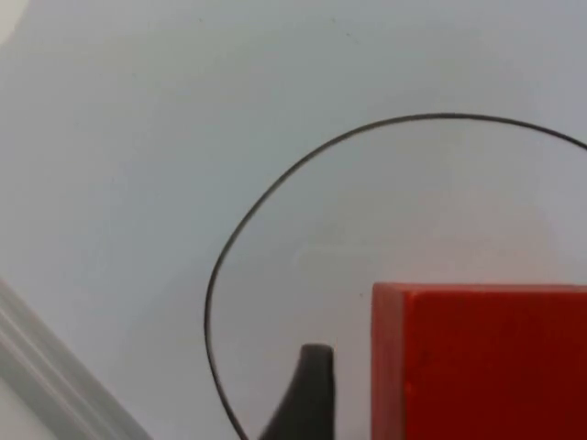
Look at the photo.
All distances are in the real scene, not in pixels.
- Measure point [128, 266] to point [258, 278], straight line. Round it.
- About 4 centimeters apart.
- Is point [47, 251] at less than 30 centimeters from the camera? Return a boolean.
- True
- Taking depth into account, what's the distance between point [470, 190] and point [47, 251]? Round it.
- About 12 centimeters.
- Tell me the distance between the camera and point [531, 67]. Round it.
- Estimated at 16 centimeters.
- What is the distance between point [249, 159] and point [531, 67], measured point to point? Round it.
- Roughly 8 centimeters in a straight line.
